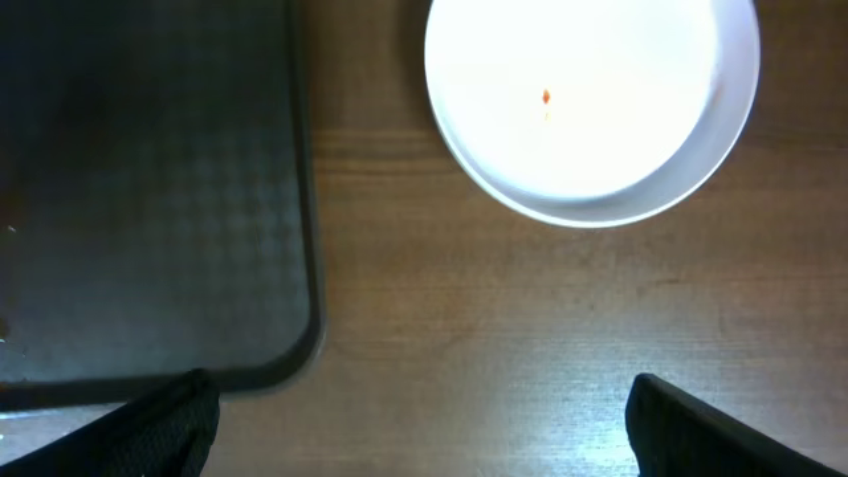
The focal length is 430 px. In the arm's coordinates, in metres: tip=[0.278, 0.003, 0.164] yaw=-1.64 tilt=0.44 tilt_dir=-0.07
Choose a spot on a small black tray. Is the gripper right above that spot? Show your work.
Small black tray: at (160, 264)
Where the gripper would land: (421, 297)
Error right in the picture ~ -0.165 m
Error up in the picture ~ 0.019 m
Picture right, in the arm's axes = (cos(yaw), sin(yaw)) = (cos(-1.64), sin(-1.64)) = (-0.069, -0.998)
Picture up, in the arm's axes = (-sin(yaw), cos(yaw)) = (0.998, -0.069)
Move = error right * picture right + error up * picture up = -0.165 * (-0.069, -0.998) + 0.019 * (0.998, -0.069) = (0.030, 0.163) m
Target = tip + move = (0.278, 0.003) + (0.030, 0.163) = (0.308, 0.166) m
Length of the move = sqrt(0.030**2 + 0.163**2) = 0.166 m
Lined up (within 0.02 m)? 0.166 >= 0.02, so no
